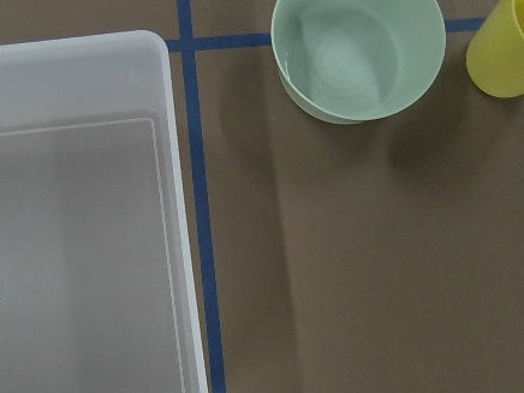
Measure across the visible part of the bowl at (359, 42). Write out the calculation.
Actual size ≈ 12.0 cm
Edge pixels: (272, 45), (445, 45)
Apparent size = 445 - 272 = 173 px
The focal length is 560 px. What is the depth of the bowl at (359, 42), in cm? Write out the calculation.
Distance = focal length · actual size / apparent size = 560 · 12.0 / 173 = 38.8 cm
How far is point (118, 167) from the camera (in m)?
0.412
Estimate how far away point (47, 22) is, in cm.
42.0
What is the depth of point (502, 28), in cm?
37.0
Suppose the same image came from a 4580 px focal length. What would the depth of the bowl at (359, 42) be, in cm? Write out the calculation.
Distance = focal length · actual size / apparent size = 4580 · 12.0 / 173 = 317.7 cm
